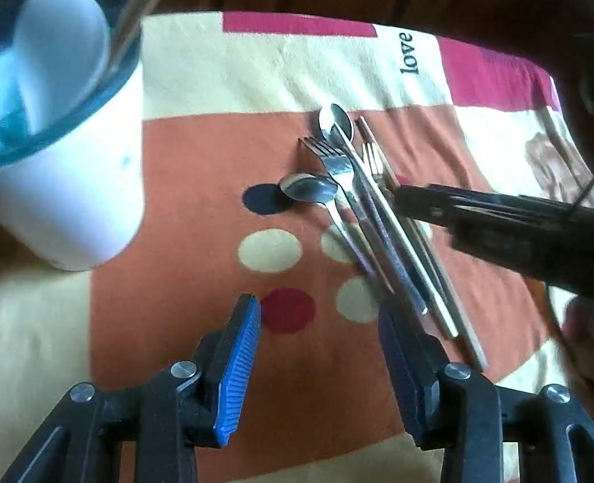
[request] What's the range from the camera to the spot at column 143, row 359? Answer in a sentence.
[reply] The spot at column 143, row 359 lies at roughly 17.4 cm from the camera.
[request] How much is the distance from the spot at column 457, row 75 to the spot at column 228, row 261? Answer in a sentence.
[reply] A straight line from the spot at column 457, row 75 to the spot at column 228, row 261 would be 33.3 cm long.
[request] Give the depth of the spot at column 131, row 70 relative to the camera. Answer in a sentence.
[reply] The depth at the spot at column 131, row 70 is 12.1 cm.
[request] Is the spot at column 87, row 131 nearer the camera than the spot at column 457, row 75, or is it the reverse? Answer in a sentence.
[reply] From the camera's viewpoint, the closer of the spot at column 87, row 131 and the spot at column 457, row 75 is the spot at column 87, row 131.
[request] Which of these two is further from the camera: the spot at column 402, row 125, the spot at column 228, row 261? Answer in a sentence.
[reply] As for the spot at column 402, row 125 and the spot at column 228, row 261, the farther away is the spot at column 402, row 125.
[request] What's the distance to the spot at column 72, row 380 from the camera position? Answer in a sentence.
[reply] The camera is separated from the spot at column 72, row 380 by 15.6 cm.
[request] Tell me the distance between the spot at column 131, row 70 and the spot at column 72, row 380. Answer in a sentence.
[reply] Between the spot at column 131, row 70 and the spot at column 72, row 380, the distance is 16.4 cm.
